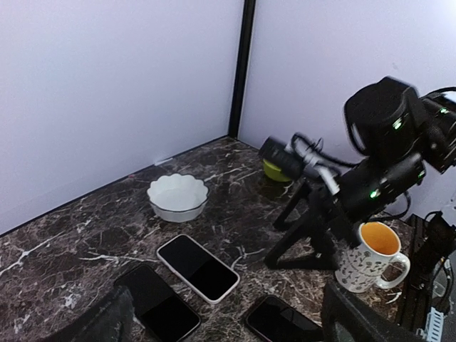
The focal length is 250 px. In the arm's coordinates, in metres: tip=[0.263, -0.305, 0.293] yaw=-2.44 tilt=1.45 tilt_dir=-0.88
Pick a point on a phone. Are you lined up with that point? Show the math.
Phone: pixel (192, 263)
Spot straight below the gripper: below the picture
Error right in the picture ≈ -0.028 m
Error up in the picture ≈ 0.220 m
Picture right, in the arm's axes = (cos(yaw), sin(yaw)) = (cos(-2.44), sin(-2.44)) = (-0.764, -0.645)
Picture up, in the arm's axes = (-sin(yaw), cos(yaw)) = (0.645, -0.764)
Move = error right × picture right + error up × picture up = -0.028 × (-0.764, -0.645) + 0.220 × (0.645, -0.764) = (0.163, -0.150) m
Target = tip + move = (0.263, -0.305) + (0.163, -0.150) = (0.426, -0.455) m
Length of the move = √(0.163² + (-0.150)²) = 0.222 m
Lined up (within 0.02 m)? 0.222 ≥ 0.02, so no
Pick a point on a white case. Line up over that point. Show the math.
White case: pixel (217, 301)
Spot straight below the gripper: below the picture
Error right in the picture ≈ 0.019 m
Error up in the picture ≈ 0.149 m
Picture right, in the arm's axes = (cos(yaw), sin(yaw)) = (cos(-2.44), sin(-2.44)) = (-0.764, -0.645)
Picture up, in the arm's axes = (-sin(yaw), cos(yaw)) = (0.645, -0.764)
Move = error right × picture right + error up × picture up = 0.019 × (-0.764, -0.645) + 0.149 × (0.645, -0.764) = (0.082, -0.126) m
Target = tip + move = (0.263, -0.305) + (0.082, -0.126) = (0.345, -0.431) m
Length of the move = √(0.082² + (-0.126)²) = 0.150 m
Already lined up (within 0.02 m)? 0.150 ≥ 0.02, so no
